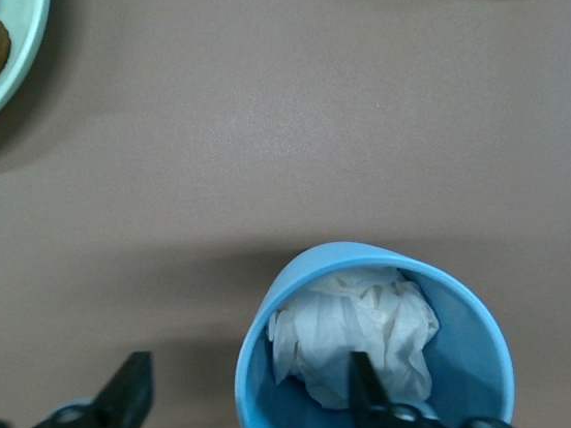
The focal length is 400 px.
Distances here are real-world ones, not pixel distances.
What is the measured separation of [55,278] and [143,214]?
0.198 feet

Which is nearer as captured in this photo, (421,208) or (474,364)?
(474,364)

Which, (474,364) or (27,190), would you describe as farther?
(27,190)

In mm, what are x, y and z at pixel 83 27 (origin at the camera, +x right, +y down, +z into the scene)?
(-106, -97, 205)

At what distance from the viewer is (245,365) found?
12.1cm

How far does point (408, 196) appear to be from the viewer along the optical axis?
0.697ft

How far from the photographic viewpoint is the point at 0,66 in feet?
0.647

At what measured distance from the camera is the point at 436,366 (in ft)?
0.511

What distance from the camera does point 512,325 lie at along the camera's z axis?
8.56 inches

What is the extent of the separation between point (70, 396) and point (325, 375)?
0.495 ft

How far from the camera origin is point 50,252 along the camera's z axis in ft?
0.696

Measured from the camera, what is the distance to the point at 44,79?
20.6 cm

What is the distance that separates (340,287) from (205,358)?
3.93 inches

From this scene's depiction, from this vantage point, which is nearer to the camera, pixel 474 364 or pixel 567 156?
pixel 474 364

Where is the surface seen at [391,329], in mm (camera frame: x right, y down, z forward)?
(41, 45, 157)

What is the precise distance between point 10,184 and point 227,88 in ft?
0.416

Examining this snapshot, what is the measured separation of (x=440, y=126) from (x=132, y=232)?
0.562ft

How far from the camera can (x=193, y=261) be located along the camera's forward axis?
213 millimetres

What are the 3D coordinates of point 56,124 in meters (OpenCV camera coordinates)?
(-0.121, -0.047, 0.208)

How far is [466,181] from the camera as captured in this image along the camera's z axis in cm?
21.2

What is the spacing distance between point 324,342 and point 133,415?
0.241 feet
